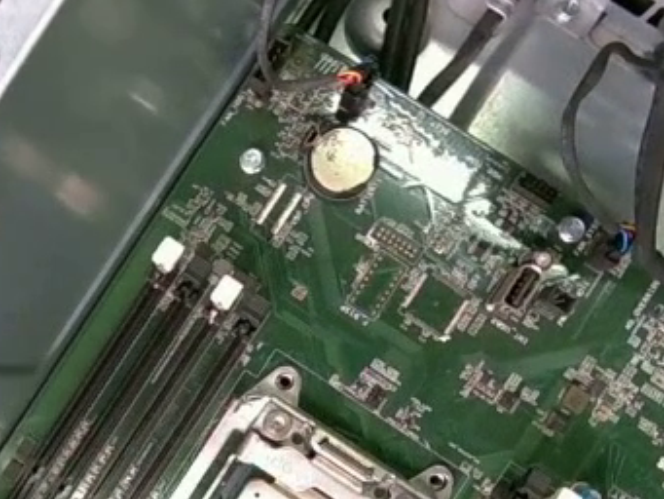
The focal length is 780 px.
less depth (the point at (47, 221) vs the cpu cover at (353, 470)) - The point at (47, 221).
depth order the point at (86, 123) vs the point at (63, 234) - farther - The point at (63, 234).
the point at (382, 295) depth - 24 cm.
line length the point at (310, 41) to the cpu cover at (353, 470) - 13 cm.
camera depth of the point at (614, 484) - 24 cm.
